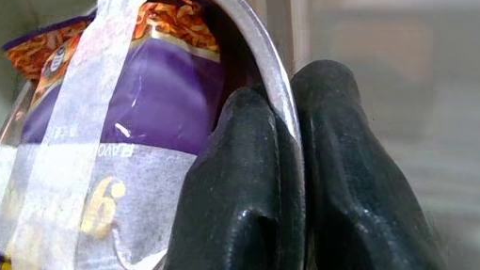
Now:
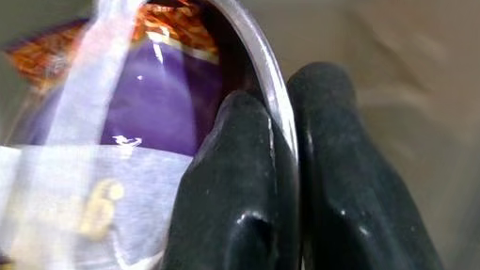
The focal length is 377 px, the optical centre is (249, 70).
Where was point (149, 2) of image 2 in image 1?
moved
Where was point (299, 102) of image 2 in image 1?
on the gripper
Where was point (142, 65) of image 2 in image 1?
moved
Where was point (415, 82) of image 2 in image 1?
out of view
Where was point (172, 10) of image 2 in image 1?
moved
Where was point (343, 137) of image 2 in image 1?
on the gripper
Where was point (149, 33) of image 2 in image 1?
moved
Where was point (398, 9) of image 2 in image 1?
out of view
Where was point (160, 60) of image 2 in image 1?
moved
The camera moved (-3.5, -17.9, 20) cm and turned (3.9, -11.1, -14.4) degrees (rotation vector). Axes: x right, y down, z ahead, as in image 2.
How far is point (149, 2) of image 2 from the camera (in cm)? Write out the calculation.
Match in image 1: it moved, so can't triangulate
Depth by eye ≈ 13.0 cm
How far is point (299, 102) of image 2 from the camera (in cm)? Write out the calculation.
Match in image 1: it moves with the camera, so can't triangulate
Depth by eye ≈ 8.0 cm
